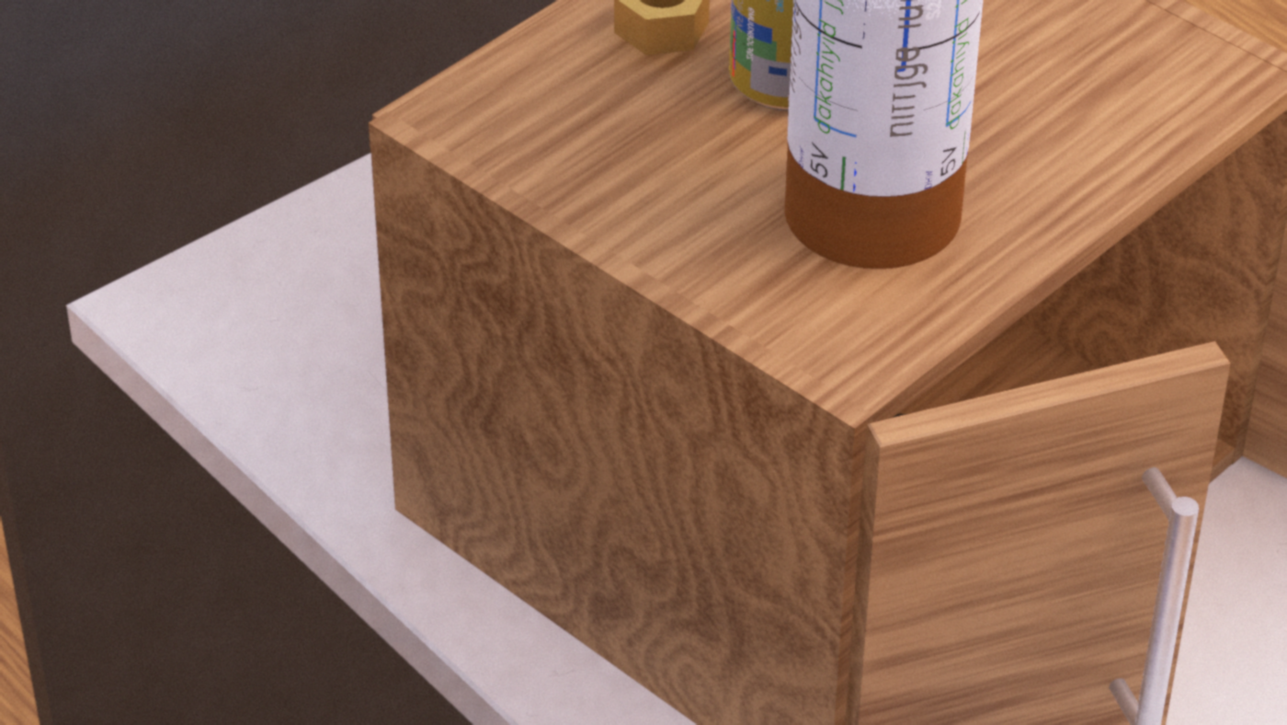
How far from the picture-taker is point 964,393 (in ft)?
5.296

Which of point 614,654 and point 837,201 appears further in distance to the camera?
point 614,654

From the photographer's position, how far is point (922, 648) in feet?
4.424

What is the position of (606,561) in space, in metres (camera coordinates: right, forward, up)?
(-0.017, 1.449, -0.091)

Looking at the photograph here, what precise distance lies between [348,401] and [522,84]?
265 mm

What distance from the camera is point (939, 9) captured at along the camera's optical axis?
124.6 centimetres

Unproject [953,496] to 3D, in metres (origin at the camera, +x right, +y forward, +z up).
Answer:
(0.126, 1.290, -0.054)

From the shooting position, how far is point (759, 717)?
4.669 feet

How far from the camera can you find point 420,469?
152.8 cm

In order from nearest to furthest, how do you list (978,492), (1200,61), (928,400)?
(978,492) < (1200,61) < (928,400)

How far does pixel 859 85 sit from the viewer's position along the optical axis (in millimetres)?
1269

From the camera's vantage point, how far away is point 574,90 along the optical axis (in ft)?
4.661

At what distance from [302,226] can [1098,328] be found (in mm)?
435

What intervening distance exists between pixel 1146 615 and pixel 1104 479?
98 mm

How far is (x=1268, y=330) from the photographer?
1.535 metres

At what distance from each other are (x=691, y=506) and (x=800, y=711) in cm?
10.6

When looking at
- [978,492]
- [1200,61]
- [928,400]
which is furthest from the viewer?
[928,400]

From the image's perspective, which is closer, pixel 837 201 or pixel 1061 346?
pixel 837 201

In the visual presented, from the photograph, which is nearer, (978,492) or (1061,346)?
(978,492)

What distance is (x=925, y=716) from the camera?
138.0 centimetres

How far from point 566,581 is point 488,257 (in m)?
0.179

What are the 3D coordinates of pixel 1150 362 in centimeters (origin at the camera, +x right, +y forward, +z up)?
(20.6, 129.1, 0.0)

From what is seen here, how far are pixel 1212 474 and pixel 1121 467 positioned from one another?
28.1 centimetres
